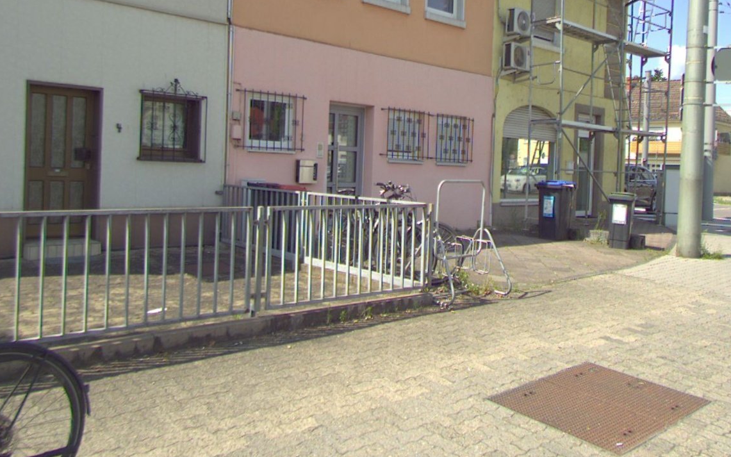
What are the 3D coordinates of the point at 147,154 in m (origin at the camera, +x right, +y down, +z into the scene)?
(-3.07, -1.01, 8.89)

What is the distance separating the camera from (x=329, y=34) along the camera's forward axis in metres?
10.6

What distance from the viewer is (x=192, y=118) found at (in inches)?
362

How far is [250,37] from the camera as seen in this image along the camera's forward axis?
9584 mm

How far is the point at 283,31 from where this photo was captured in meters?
10.00

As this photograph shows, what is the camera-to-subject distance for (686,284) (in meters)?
7.98

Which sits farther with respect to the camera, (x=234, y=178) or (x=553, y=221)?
(x=553, y=221)

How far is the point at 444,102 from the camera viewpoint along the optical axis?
12.5 metres

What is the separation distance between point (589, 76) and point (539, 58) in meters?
2.21

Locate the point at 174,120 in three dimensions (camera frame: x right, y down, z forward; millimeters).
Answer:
(-2823, -1542, 9287)

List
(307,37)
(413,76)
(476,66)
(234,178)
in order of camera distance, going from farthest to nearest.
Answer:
(476,66) > (413,76) > (307,37) > (234,178)

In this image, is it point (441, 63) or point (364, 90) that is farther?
point (441, 63)

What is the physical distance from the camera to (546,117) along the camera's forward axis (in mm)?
12958

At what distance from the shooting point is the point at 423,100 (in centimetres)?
1213

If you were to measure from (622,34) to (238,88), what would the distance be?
9.40 m

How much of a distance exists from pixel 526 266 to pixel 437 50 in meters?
5.52

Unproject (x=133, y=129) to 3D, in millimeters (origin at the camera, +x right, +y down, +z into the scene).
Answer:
(-3153, -1291, 8541)

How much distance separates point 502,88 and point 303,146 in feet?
17.8

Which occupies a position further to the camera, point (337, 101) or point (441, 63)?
point (441, 63)

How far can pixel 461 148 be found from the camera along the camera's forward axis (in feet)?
43.1

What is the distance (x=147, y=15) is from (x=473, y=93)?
6.95 m

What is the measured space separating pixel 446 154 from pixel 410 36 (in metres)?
2.44

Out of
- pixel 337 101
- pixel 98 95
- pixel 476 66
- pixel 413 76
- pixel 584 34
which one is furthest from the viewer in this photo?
pixel 584 34
